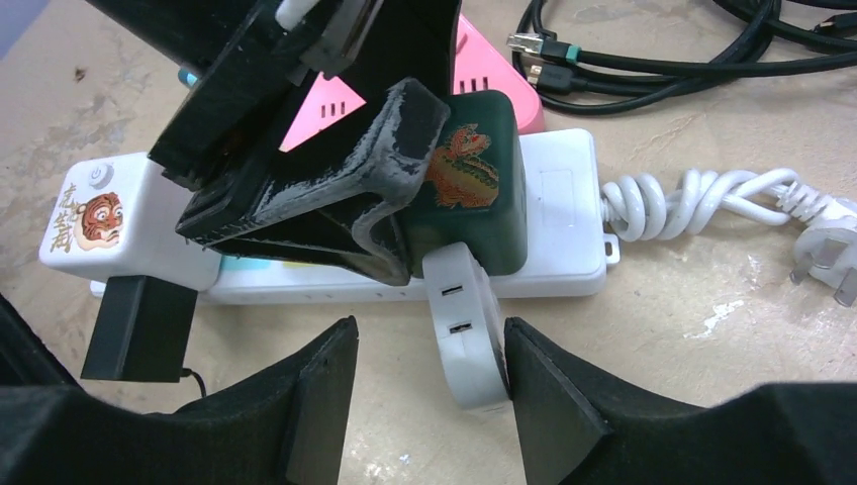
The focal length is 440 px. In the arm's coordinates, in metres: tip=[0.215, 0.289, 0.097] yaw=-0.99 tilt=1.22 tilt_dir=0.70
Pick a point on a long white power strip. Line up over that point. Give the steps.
Long white power strip: at (572, 252)
Where the gripper would land: (431, 326)
Offset right in the image ≈ 0.050 m
Offset up in the image ≈ 0.039 m
Image right, in the arm's axes = (cos(yaw), sin(yaw)) = (cos(-0.99), sin(-0.99)) = (0.549, -0.836)
Image up, in the arm's axes = (-sin(yaw), cos(yaw)) = (0.836, 0.549)
Move = offset right × image right + offset up × image up = 0.050 × (0.549, -0.836) + 0.039 × (0.836, 0.549) = (0.060, -0.020) m
Goal = tip + move = (0.215, 0.289) + (0.060, -0.020) = (0.275, 0.269) m
Distance to move = √(0.060² + (-0.020)²) = 0.063 m
Lined up before the move (within 0.02 m)? 0.063 ≥ 0.02, so no
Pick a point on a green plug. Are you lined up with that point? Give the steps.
Green plug: at (468, 206)
Where the gripper would land: (431, 326)
Offset right in the image ≈ 0.017 m
Offset up in the image ≈ 0.037 m
Image right, in the arm's axes = (cos(yaw), sin(yaw)) = (cos(-0.99), sin(-0.99)) = (0.549, -0.836)
Image up, in the arm's axes = (-sin(yaw), cos(yaw)) = (0.836, 0.549)
Move = offset right × image right + offset up × image up = 0.017 × (0.549, -0.836) + 0.037 × (0.836, 0.549) = (0.040, 0.006) m
Goal = tip + move = (0.215, 0.289) + (0.040, 0.006) = (0.255, 0.295) m
Distance to move = √(0.040² + 0.006²) = 0.040 m
Lined up (within 0.02 m)? 0.040 ≥ 0.02, so no
